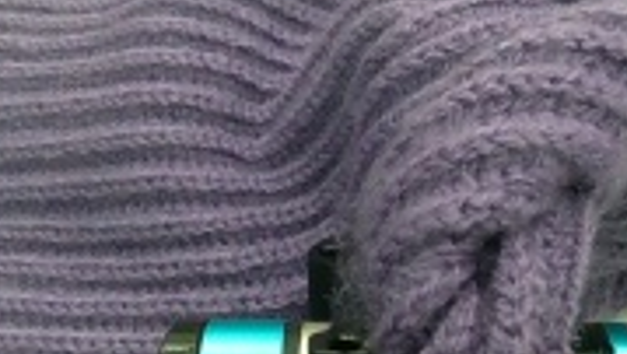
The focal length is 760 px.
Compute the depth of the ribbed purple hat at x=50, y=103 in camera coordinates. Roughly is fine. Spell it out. Eleven centimetres.
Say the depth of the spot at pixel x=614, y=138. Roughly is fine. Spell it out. Eight centimetres.
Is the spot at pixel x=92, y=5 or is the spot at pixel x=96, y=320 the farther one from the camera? The spot at pixel x=92, y=5.
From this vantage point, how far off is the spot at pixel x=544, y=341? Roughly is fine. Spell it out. Seven centimetres.
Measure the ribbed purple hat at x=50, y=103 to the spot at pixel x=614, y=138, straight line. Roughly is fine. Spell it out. Eight centimetres.
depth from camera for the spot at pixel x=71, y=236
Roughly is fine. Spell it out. Ten centimetres.
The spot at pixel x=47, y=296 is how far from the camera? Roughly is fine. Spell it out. Ten centimetres.
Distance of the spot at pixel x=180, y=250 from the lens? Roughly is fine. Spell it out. Ten centimetres.
